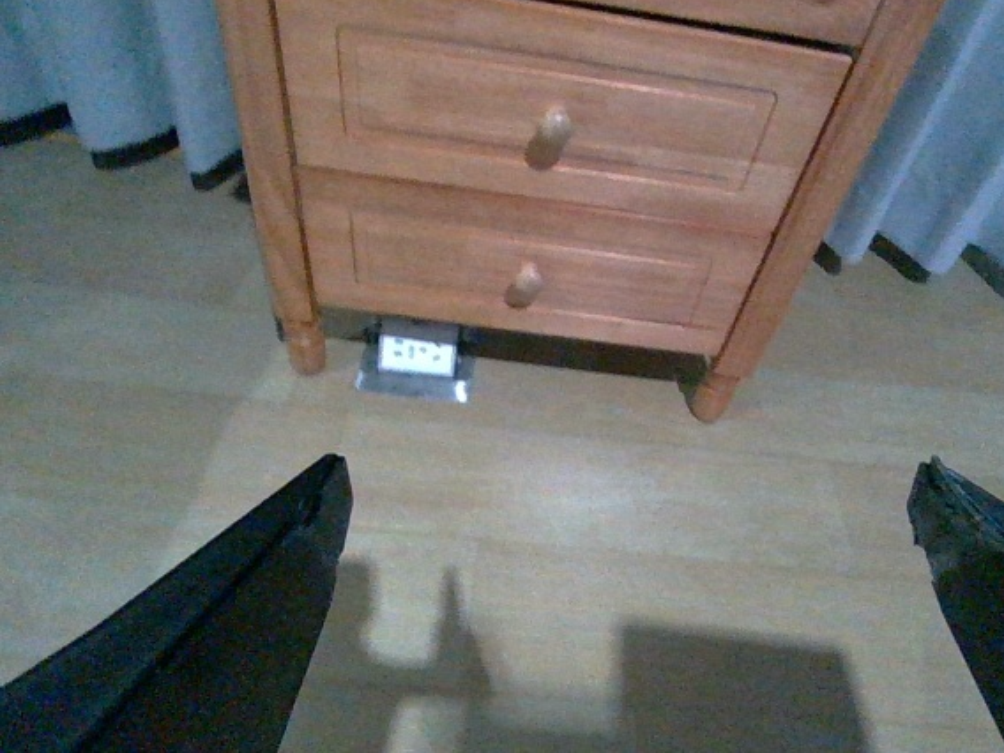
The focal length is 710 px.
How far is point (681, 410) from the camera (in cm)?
73.6
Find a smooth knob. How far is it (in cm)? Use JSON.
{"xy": [527, 283], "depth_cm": 57.4}
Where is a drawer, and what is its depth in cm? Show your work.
Pixel: (442, 85)
Endpoints: (283, 61), (814, 143)
Span in pixels = √((814 - 283)² + (143 - 61)²) = 537 px
Real span ≈ 35.3 cm
Depth = focal length × real span / span in pixels = 710 × 35.3 / 537 = 46.7 cm
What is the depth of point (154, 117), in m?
0.844
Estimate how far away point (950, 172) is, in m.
0.880
